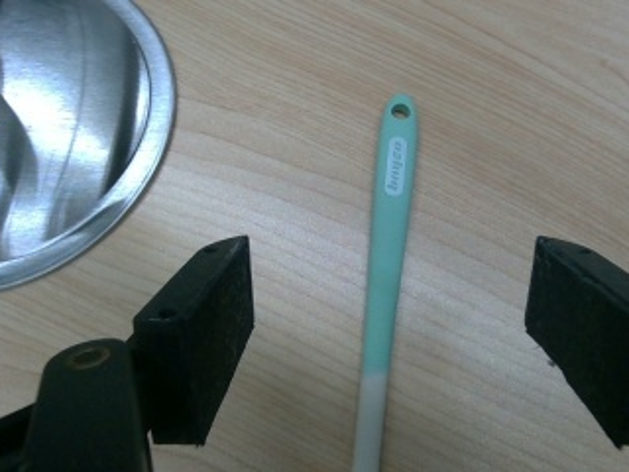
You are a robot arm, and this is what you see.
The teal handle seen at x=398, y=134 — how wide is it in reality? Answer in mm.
Approximately 12 millimeters.
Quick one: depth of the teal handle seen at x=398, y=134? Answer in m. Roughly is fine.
Approximately 0.17 meters.
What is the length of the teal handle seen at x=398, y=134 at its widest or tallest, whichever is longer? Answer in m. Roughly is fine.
Approximately 0.11 meters.
